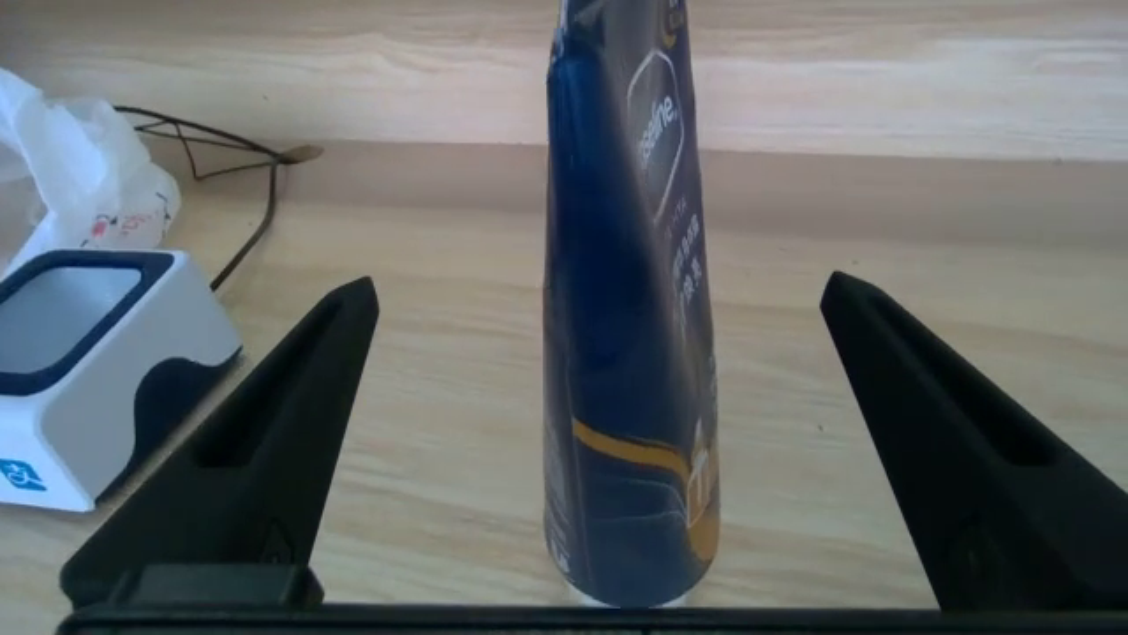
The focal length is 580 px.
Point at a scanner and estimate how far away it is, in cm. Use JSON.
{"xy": [80, 371], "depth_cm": 24.3}
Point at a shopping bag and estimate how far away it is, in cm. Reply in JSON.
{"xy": [71, 159], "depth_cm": 40.5}
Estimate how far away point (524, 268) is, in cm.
38.1
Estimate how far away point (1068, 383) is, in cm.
26.4
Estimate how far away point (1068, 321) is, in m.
0.294
